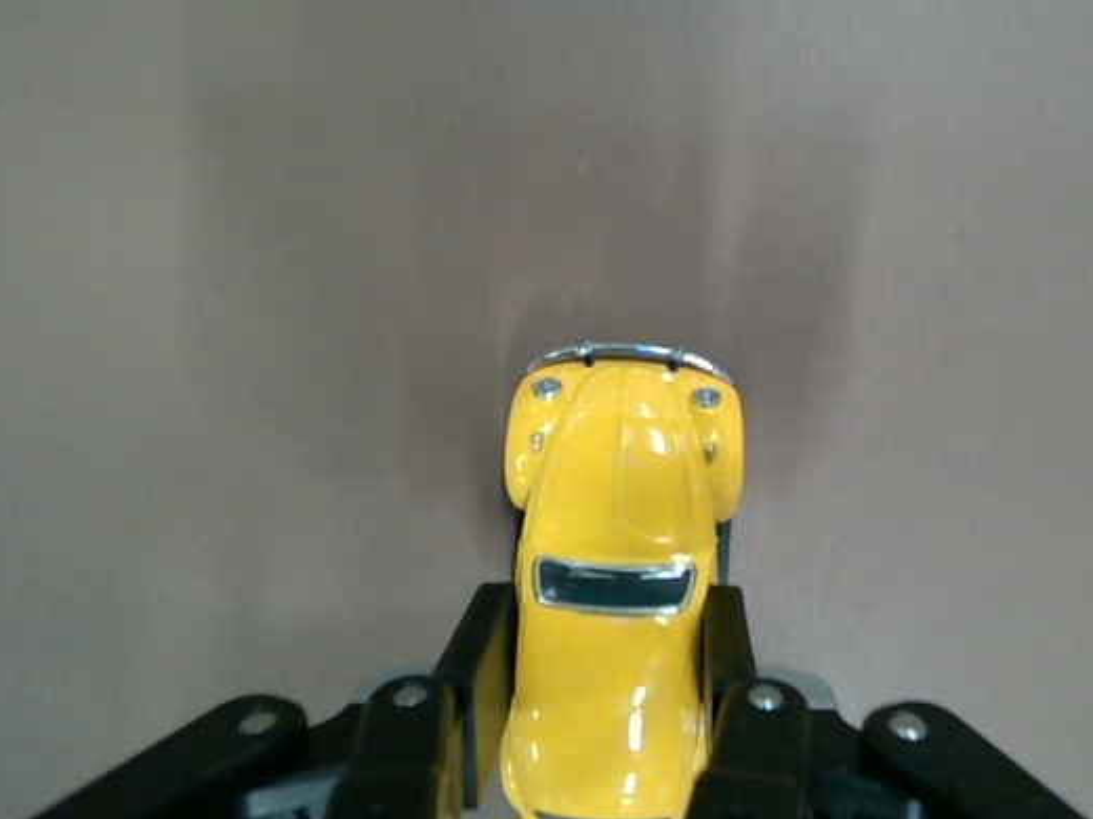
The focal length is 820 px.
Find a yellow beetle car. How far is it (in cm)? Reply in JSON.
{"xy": [623, 458], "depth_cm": 15.1}
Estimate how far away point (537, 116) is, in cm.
16.6
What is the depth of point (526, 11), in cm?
16.3
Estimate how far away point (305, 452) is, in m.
0.17
